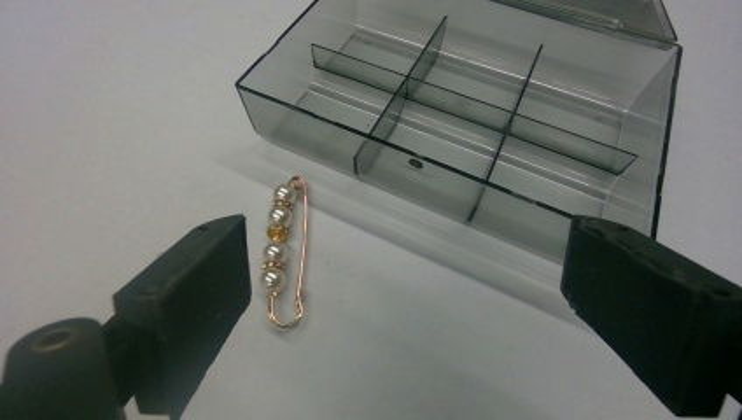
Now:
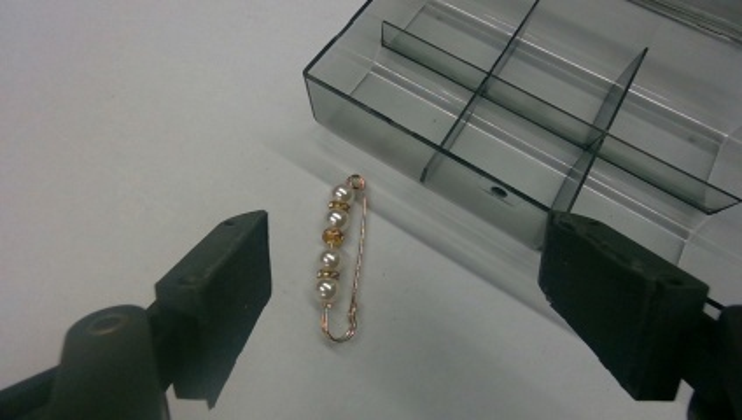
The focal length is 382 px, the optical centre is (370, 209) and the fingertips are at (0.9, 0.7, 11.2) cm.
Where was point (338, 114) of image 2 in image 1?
[281, 126]
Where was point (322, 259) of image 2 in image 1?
[267, 253]
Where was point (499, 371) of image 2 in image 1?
[445, 340]
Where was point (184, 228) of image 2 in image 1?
[136, 242]
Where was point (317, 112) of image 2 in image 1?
[257, 124]
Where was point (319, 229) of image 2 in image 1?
[264, 227]
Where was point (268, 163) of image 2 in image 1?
[216, 177]
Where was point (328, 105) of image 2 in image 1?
[267, 115]
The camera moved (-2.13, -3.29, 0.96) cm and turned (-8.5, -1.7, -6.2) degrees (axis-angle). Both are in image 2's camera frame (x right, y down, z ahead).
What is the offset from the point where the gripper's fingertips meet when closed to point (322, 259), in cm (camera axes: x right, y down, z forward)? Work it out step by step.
In image 1: (267, 253)
Lens distortion: small
Corrected for the turn = (267, 253) rotated by (8.5, 1.7, 6.2) degrees = (278, 185)
Parallax in y = 185 - 259 = -74 px
Pixels from centre = 185 - 209 = -24 px
Depth = (focal length * move down - pixels from centre * move ahead) / parallax = (382 * (-3.29) - (-24) * 0.96) / (-74) = (-1256.78 - (-23.04)) / (-74) = -1233.74 / (-74) = 16.7 cm
Right of the camera = (x - centre x) * depth / focal length = (322 - 370) * 16.7 / 382 = -2.1 cm
Down from the camera = (y - centre y) * depth / focal length = (259 - 209) * 16.7 / 382 = 2.2 cm
Offset = (right, down, depth) - fingertips = (-2.1, 2.2, 16.7) - (0.9, 0.7, 11.2) = (-3.0, 1.5, 5.5) cm
Between the fingers? no
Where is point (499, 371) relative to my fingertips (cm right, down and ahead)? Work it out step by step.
In image 1: (445, 340)
Lens distortion: small
Corrected for the turn = (445, 340) rotated by (8.5, 1.7, 6.2) degrees = (442, 288)
Parallax in y = 288 - 371 = -83 px
Pixels from centre = 288 - 209 = 79 px
Depth = (focal length * move down - pixels from centre * move ahead) / parallax = (382 * (-3.29) - 79 * 0.96) / (-83) = (-1256.78 - 75.84) / (-83) = -1332.62 / (-83) = 16.1 cm
Right of the camera = (x - centre x) * depth / focal length = (499 - 370) * 16.1 / 382 = 5.4 cm
Down from the camera = (y - centre y) * depth / focal length = (371 - 209) * 16.1 / 382 = 6.8 cm
Offset = (right, down, depth) - fingertips = (5.4, 6.8, 16.1) - (0.9, 0.7, 11.2) = (4.5, 6.1, 4.9) cm
Between the fingers? no
